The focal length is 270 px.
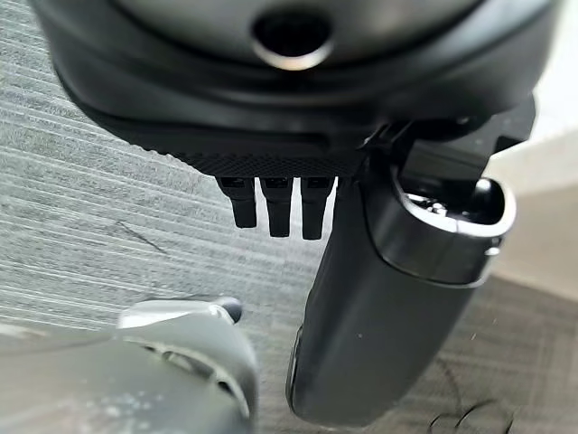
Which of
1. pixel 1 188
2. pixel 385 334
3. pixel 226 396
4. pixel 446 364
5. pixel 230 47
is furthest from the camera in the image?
pixel 446 364

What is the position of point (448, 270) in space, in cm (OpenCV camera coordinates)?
(3.2, 0.9, 6.0)

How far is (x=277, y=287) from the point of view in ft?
1.850

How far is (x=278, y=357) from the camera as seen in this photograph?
558 millimetres

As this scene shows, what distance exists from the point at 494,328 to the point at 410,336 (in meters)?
0.800

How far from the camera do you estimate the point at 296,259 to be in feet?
1.884

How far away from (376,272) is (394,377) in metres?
0.033

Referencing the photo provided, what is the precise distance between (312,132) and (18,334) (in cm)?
68.6

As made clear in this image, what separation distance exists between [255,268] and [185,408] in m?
0.462

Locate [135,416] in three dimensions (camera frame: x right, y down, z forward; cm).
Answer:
(-5.3, 6.0, 8.6)

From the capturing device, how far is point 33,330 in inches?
18.91

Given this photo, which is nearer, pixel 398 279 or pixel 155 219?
pixel 398 279

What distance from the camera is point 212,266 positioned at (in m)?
0.540

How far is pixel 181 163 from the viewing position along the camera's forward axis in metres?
0.532

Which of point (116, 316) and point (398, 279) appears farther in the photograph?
point (116, 316)

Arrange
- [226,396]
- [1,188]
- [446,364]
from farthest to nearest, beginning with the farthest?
[446,364]
[1,188]
[226,396]

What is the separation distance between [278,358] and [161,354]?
0.494 metres

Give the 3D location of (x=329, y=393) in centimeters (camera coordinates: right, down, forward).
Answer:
(0.9, 5.3, 8.8)

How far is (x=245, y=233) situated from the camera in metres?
0.555

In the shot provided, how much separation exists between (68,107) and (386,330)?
65.7 centimetres

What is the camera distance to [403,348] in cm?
7.3

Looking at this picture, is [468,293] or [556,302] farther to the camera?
[556,302]

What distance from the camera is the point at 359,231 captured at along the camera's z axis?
0.069 metres
